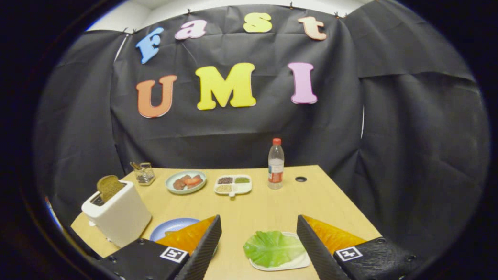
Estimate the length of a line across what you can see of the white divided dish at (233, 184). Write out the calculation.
True size ≈ 16.8 cm
Edges: (213, 186), (252, 184)
Size in the image = √((252 − 213)² + (186 − 184)²) = 39 px
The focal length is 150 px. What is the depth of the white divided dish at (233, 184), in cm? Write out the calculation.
Depth = focal length × true size / size in the image = 150 × 16.8 / 39 = 64.6 cm
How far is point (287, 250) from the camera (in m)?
0.274
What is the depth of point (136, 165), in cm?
53.3
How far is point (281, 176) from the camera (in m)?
0.617
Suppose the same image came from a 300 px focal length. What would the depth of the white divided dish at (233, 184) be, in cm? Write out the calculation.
Depth = focal length × true size / size in the image = 300 × 16.8 / 39 = 129.2 cm
